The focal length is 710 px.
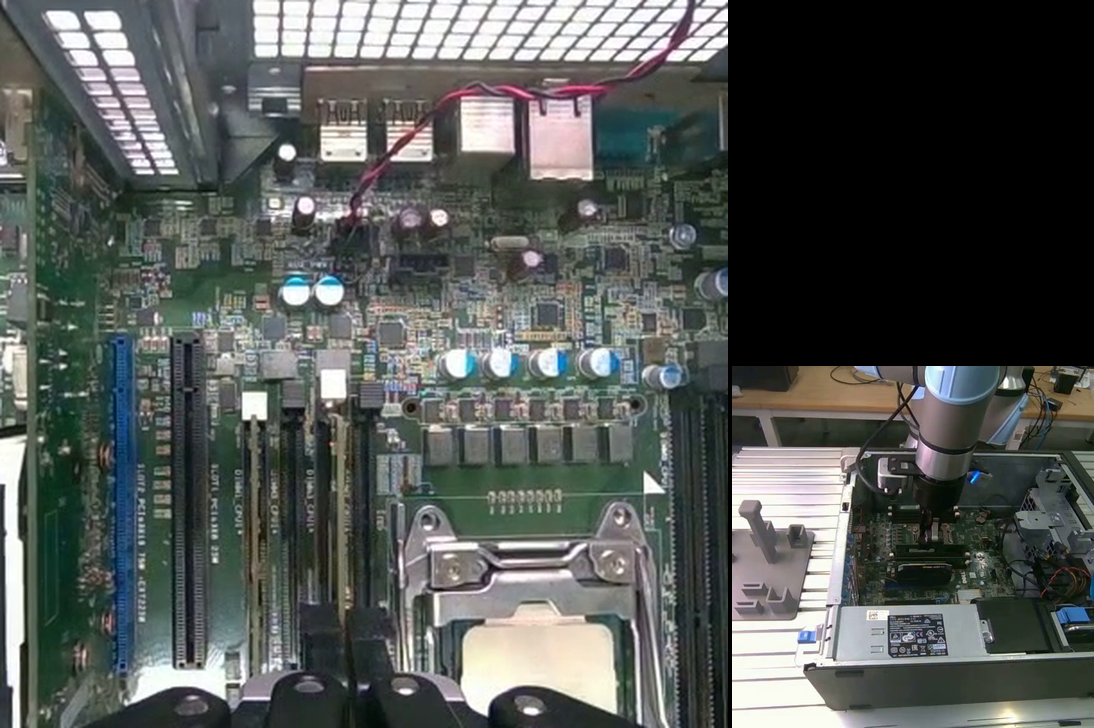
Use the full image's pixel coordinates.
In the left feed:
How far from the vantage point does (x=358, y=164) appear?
0.639 feet

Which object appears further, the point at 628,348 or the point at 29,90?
the point at 628,348

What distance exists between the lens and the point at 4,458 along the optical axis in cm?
13.0

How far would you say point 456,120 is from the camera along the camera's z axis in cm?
18.6

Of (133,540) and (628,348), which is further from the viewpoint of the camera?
(628,348)

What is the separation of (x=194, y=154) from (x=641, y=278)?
5.27 inches

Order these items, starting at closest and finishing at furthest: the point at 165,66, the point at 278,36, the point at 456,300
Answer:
1. the point at 165,66
2. the point at 278,36
3. the point at 456,300

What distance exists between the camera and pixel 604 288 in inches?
8.51

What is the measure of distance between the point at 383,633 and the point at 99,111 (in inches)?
4.72

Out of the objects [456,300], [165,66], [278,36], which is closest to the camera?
[165,66]

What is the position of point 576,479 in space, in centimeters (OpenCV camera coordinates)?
(6.1, 3.3, 21.2)

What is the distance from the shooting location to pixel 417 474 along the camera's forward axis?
20.6 cm

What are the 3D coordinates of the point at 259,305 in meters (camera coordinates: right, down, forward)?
(-0.030, -0.017, 0.202)

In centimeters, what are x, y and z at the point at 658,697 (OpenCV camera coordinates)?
(8.4, 9.5, 20.9)

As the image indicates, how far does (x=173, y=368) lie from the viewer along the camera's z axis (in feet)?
0.631

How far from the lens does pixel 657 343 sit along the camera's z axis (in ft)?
0.705

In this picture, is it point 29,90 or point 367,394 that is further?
point 367,394

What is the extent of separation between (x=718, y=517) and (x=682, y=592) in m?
0.024

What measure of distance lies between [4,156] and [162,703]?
0.461ft

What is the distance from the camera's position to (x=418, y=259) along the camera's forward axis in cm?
19.5

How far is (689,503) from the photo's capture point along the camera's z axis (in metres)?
0.211

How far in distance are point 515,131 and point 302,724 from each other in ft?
0.489

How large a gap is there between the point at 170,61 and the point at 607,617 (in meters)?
0.183
